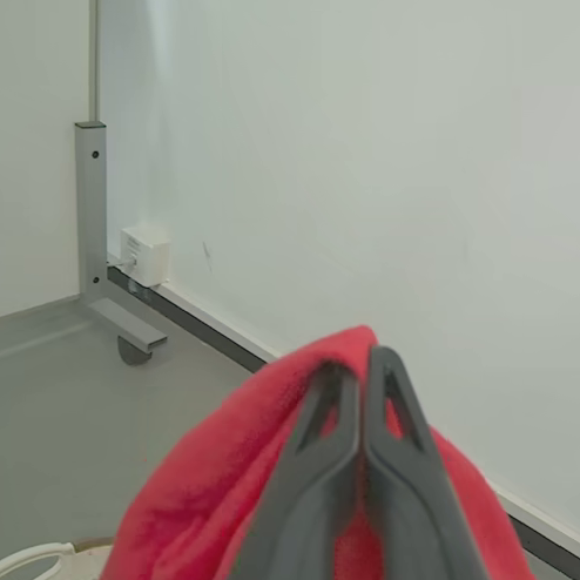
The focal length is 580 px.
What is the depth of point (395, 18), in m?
0.69
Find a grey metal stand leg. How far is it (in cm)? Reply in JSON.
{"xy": [140, 337], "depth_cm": 93.2}
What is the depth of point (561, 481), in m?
0.76
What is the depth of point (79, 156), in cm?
86.2
